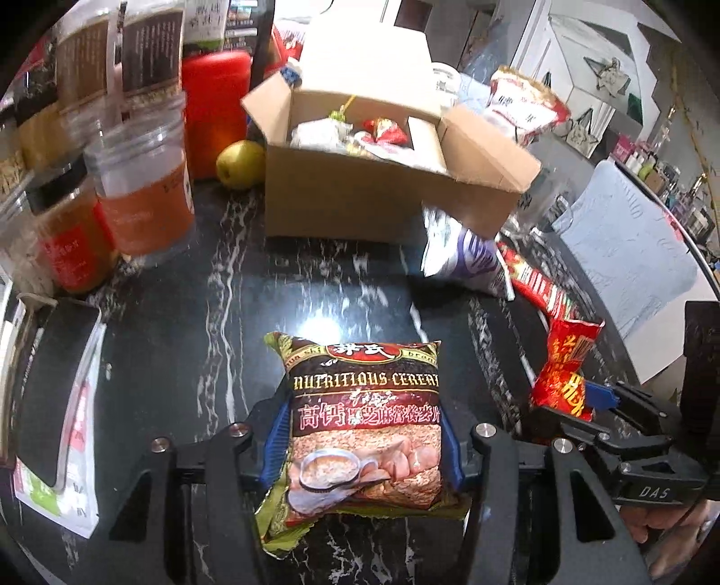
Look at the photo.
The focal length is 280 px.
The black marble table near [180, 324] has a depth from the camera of 6.4 in.
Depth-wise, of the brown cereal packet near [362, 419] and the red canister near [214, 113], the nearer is the brown cereal packet.
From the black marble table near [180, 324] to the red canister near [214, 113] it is 8.5 in.
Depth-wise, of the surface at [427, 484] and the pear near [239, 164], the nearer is the surface at [427, 484].
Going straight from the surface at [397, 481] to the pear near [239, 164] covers 11.0 in.
